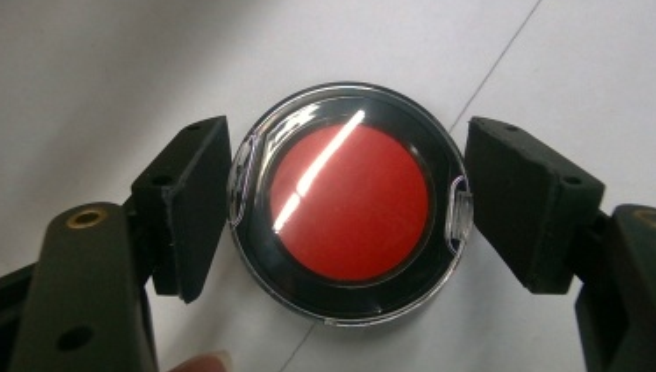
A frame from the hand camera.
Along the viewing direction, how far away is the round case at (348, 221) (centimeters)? It's roughly 8.8cm from the lens.
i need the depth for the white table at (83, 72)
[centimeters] Estimated at 11.7cm.
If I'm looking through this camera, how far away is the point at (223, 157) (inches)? That's 3.7in.
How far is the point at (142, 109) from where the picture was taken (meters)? 0.115m from the camera.
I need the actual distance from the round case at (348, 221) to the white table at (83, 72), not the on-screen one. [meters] About 0.097m apart.
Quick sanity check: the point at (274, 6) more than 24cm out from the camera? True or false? False
